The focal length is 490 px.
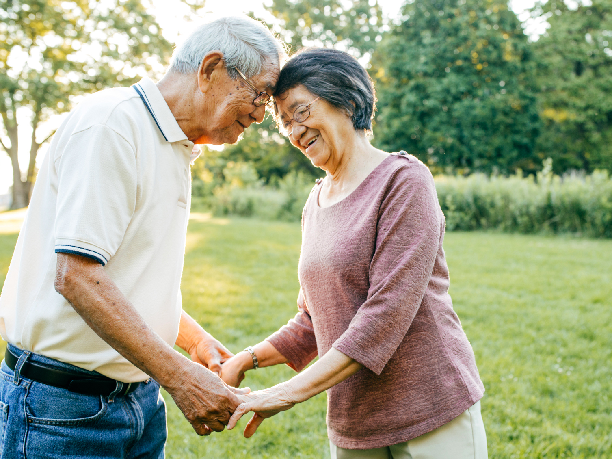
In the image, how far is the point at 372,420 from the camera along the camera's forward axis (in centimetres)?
174

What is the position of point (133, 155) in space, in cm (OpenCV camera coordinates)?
(-52, -22, 150)

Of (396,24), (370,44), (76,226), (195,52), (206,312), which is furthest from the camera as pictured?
(370,44)

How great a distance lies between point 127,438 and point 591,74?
32278 mm

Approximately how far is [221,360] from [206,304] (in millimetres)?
3966

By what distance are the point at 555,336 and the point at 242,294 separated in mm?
3899

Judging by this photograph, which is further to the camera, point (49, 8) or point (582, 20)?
point (582, 20)

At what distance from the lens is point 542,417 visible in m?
3.50

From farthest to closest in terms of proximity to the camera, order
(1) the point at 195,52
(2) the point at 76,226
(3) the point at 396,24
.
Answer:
(3) the point at 396,24, (1) the point at 195,52, (2) the point at 76,226

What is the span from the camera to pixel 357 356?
1.58 metres

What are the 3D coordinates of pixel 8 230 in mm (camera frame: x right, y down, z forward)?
(-9224, 19, 15437)

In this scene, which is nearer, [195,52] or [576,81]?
[195,52]

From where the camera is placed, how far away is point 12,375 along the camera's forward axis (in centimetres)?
161

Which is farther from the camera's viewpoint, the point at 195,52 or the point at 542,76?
the point at 542,76

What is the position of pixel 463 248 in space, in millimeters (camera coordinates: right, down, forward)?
(3284, 402, 10104)

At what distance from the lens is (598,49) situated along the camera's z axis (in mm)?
27274

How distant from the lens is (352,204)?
183 cm

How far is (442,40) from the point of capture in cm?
2510

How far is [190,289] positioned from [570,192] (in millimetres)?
10585

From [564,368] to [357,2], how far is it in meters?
33.3

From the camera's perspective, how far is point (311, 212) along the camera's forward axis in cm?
213

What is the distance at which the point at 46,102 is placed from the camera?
694 inches

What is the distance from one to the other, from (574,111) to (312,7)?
58.8 feet
